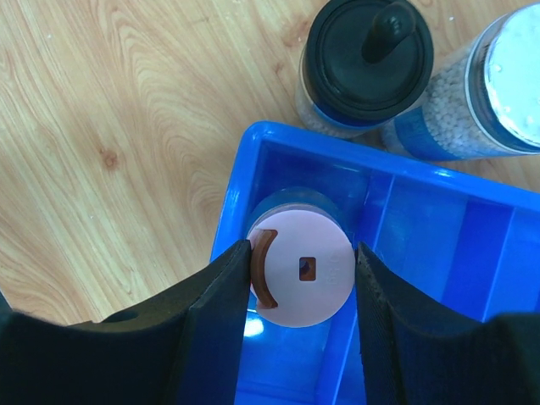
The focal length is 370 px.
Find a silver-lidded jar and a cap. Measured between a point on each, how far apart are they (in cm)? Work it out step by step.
Silver-lidded jar: at (525, 88), depth: about 13.6 cm
Cap: at (368, 59), depth: about 16.6 cm
Difference in the image plane: about 5.9 cm
Depth difference = 16.6 - 13.6 = 3.0 cm
Distance = sqrt(difference in the image plane^2 + depth difference^2) = sqrt(5.9^2 + 3.0^2) = 6.6 cm
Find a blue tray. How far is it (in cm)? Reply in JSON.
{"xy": [503, 249], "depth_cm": 24.3}
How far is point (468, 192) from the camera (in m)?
0.205
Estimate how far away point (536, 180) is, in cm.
29.8
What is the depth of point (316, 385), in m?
0.287
